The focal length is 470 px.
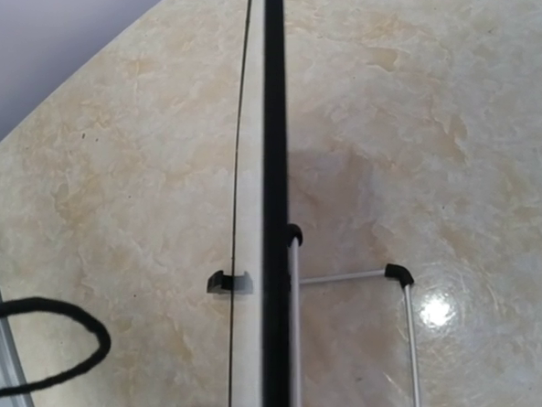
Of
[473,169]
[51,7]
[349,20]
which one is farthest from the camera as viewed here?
[51,7]

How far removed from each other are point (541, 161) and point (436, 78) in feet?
0.423

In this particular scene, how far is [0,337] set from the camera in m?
0.487

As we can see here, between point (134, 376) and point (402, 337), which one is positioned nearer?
point (402, 337)

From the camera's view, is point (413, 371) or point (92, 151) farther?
point (92, 151)

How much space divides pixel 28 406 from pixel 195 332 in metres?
0.214

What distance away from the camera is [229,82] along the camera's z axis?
1.704 ft

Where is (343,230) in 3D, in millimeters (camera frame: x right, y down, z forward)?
(63, 23, 402)

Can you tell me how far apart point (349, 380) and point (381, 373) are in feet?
0.084

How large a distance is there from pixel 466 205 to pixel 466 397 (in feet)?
0.504

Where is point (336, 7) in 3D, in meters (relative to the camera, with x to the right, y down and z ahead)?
(0.076, -0.226, 0.512)

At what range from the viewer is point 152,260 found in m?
0.457

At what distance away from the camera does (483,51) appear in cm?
42.4

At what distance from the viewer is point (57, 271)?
1.627ft

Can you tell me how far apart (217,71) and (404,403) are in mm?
402

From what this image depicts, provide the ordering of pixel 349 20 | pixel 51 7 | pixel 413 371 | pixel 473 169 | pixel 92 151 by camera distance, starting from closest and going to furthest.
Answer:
pixel 413 371 < pixel 473 169 < pixel 349 20 < pixel 92 151 < pixel 51 7

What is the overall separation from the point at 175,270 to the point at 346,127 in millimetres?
215

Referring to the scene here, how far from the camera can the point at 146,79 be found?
0.573 meters

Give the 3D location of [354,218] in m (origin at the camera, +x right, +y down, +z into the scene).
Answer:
(0.072, 0.013, 0.403)

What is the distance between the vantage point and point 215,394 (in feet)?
1.245

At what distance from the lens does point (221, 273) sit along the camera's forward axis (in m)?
0.418

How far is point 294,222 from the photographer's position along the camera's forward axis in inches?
16.62

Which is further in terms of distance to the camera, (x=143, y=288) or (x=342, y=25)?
(x=342, y=25)
